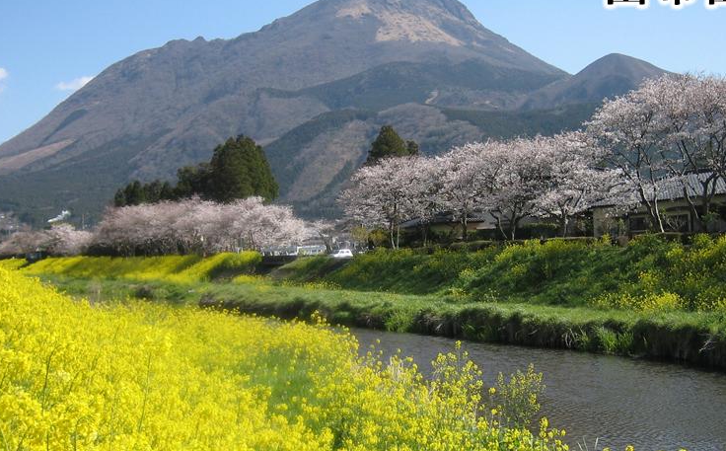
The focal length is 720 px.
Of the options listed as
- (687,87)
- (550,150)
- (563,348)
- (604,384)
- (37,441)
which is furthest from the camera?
(550,150)

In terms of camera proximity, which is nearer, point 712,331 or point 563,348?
point 712,331

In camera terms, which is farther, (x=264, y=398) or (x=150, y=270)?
(x=150, y=270)

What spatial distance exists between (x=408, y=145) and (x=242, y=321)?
4680 cm

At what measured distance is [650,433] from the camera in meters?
10.1

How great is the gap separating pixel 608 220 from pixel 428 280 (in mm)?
15050

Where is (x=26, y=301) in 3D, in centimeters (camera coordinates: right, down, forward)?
(-464, 105, 981)

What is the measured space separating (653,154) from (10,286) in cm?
2853

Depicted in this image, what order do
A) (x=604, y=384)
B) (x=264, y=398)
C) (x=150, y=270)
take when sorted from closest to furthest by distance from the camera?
1. (x=264, y=398)
2. (x=604, y=384)
3. (x=150, y=270)

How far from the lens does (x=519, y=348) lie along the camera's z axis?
1882 cm

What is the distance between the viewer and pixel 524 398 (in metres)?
11.7

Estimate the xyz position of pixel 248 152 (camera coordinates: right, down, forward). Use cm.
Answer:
(-1086, -688, 6811)

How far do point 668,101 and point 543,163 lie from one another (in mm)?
13997

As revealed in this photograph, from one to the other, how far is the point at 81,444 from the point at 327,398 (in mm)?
5625

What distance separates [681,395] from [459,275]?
18945 millimetres

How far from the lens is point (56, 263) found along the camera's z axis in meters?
67.2

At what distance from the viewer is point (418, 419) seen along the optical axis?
744 centimetres

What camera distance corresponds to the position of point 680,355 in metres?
16.2

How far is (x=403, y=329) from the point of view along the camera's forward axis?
23377 mm

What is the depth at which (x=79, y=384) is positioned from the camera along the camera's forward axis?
5594 millimetres

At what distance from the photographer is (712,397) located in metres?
12.4

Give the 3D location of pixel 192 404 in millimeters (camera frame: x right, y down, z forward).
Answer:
(-1694, 1777, 7078)

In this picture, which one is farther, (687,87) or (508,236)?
(508,236)
